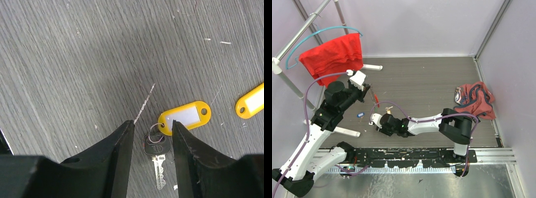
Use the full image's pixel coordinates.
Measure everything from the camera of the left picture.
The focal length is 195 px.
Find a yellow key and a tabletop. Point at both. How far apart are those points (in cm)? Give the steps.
Yellow key: pixel (183, 118), depth ≈ 17.0 cm
Tabletop: pixel (74, 55), depth ≈ 15.3 cm
Difference in the image plane ≈ 10.3 cm
Depth difference = 17.0 - 15.3 = 1.7 cm
Distance = √(difference in the image plane² + depth difference²) = √(10.3² + 1.7²) = 10.4 cm
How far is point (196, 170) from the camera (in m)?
0.066
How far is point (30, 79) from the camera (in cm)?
15.0
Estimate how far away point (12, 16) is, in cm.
14.4
